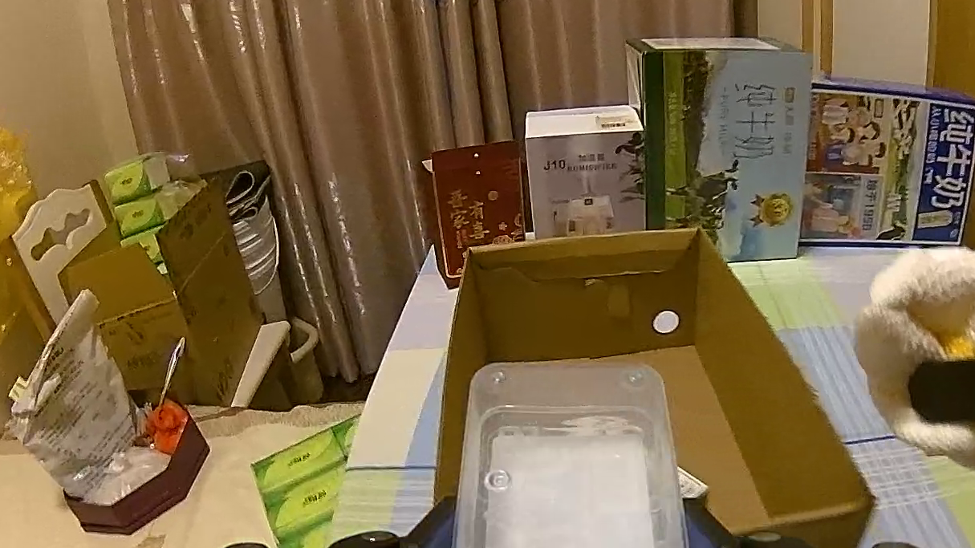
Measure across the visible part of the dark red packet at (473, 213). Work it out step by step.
Physical size ≈ 10.6 cm
Opposite edges: (436, 219), (525, 207)
Size in the image = √((525 - 436)² + (219 - 207)²) = 90 px
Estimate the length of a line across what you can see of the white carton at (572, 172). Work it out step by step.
Physical size ≈ 13.2 cm
Opposite edges: (528, 175), (641, 168)
Size in the image = √((641 - 528)² + (175 - 168)²) = 113 px
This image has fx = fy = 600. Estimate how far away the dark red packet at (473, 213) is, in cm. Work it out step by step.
Depth = focal length × physical size / size in the image = 600 × 10.6 / 90 = 70.7 cm
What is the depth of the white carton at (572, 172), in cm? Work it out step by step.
Depth = focal length × physical size / size in the image = 600 × 13.2 / 113 = 70.1 cm
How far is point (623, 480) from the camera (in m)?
0.142
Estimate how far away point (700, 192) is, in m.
0.688
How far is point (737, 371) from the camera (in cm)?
47.0
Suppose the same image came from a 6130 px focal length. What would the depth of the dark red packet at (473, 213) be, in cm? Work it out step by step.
Depth = focal length × physical size / size in the image = 6130 × 10.6 / 90 = 722.0 cm
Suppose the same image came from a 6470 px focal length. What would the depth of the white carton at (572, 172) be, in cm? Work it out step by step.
Depth = focal length × physical size / size in the image = 6470 × 13.2 / 113 = 755.8 cm
